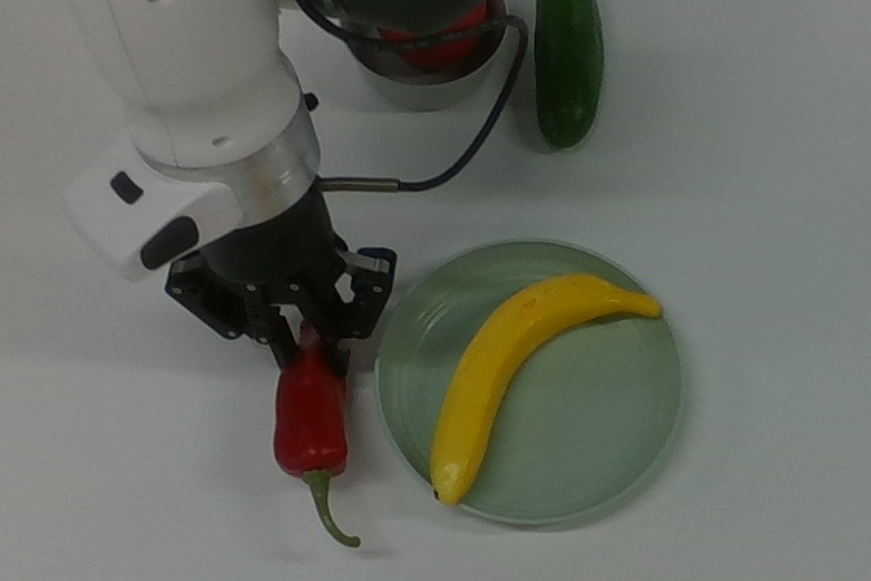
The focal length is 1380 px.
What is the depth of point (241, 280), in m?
0.748
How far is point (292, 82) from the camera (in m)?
0.678
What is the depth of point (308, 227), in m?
0.738
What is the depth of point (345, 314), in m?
0.829
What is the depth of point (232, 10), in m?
0.608
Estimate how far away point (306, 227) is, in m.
0.738
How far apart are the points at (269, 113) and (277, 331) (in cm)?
21.1
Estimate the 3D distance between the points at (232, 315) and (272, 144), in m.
0.188
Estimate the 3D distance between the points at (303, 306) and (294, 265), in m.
0.057
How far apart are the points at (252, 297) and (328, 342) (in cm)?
6.3
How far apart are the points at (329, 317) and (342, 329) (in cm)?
1.7
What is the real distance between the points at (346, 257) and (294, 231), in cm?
6.0
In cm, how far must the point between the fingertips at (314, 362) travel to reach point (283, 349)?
2.8
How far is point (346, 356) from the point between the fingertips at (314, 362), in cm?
3.1
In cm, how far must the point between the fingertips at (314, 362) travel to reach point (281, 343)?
3.3
